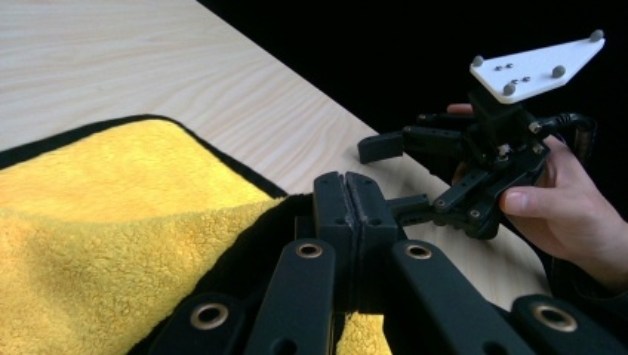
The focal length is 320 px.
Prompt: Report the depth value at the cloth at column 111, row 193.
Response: about 15.6 centimetres

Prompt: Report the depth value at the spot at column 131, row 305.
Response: about 9.6 centimetres

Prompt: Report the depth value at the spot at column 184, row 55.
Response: about 28.2 centimetres

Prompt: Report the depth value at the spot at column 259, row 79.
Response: about 32.0 centimetres

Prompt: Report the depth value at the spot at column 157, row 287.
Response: about 9.9 centimetres

